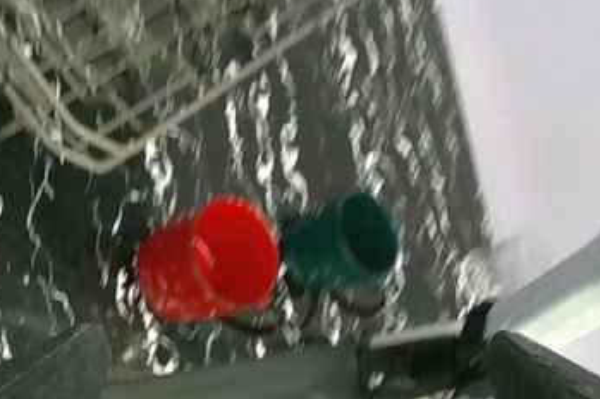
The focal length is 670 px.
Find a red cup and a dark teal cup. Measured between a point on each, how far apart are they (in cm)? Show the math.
Red cup: pixel (191, 269), depth ~ 49.3 cm
Dark teal cup: pixel (336, 239), depth ~ 62.1 cm
Gap in the image plane ~ 11.4 cm
Depth gap = 62.1 - 49.3 = 12.8 cm
Distance = sqrt(gap in the image plane**2 + depth gap**2) = sqrt(11.4**2 + 12.8**2) = 17.1 cm
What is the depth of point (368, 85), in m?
0.85
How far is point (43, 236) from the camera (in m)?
0.50
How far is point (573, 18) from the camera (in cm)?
94.7
